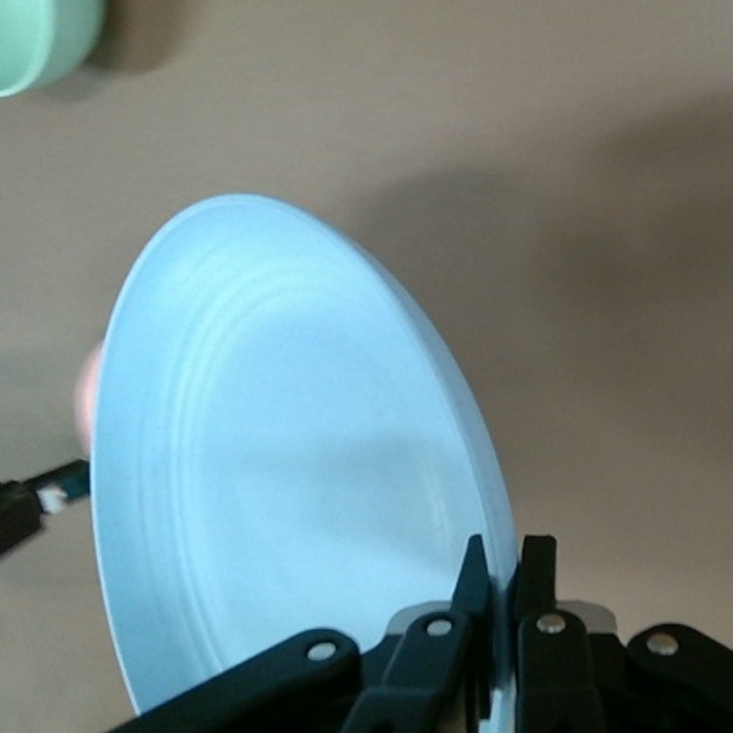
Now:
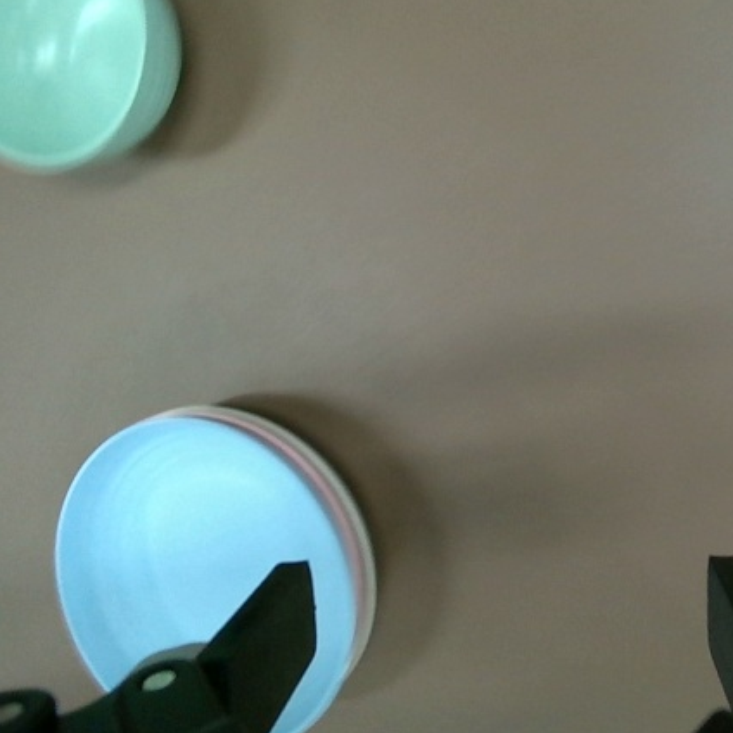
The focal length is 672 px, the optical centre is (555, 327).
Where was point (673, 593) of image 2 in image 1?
[603, 495]
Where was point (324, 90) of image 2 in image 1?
[250, 6]
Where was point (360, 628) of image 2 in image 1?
hidden
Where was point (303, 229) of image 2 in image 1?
[252, 150]
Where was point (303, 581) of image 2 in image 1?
on the gripper
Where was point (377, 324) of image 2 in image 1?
hidden
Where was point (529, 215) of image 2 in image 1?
[456, 142]
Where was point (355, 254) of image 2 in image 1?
[301, 177]
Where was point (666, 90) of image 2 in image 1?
[585, 8]
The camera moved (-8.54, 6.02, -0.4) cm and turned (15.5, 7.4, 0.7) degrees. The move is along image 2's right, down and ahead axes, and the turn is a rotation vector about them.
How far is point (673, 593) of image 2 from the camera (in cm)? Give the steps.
In image 1: (603, 495)
Lens distortion: small
Without the rotation = (603, 495) rotated by (-15.5, -7.4, -0.7) degrees = (520, 707)
Parallax in x = 520 - 673 = -153 px
Pixels from centre = 520 - 555 = -35 px
Depth = (focal length * move right - pixels from centre * move ahead) / parallax = (672 * (-8.54) - (-35) * (-0.4)) / (-153) = (-5738.88 - 14) / (-153) = -5752.88 / (-153) = 37.6 cm
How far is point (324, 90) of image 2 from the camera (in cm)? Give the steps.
In image 1: (250, 6)
Lens distortion: small
Without the rotation = (250, 6) rotated by (-15.5, -7.4, -0.7) degrees = (168, 199)
Parallax in x = 168 - 324 = -156 px
Pixels from centre = 168 - 555 = -387 px
Depth = (focal length * move right - pixels from centre * move ahead) / parallax = (672 * (-8.54) - (-387) * (-0.4)) / (-156) = (-5738.88 - 154.8) / (-156) = -5893.68 / (-156) = 37.8 cm
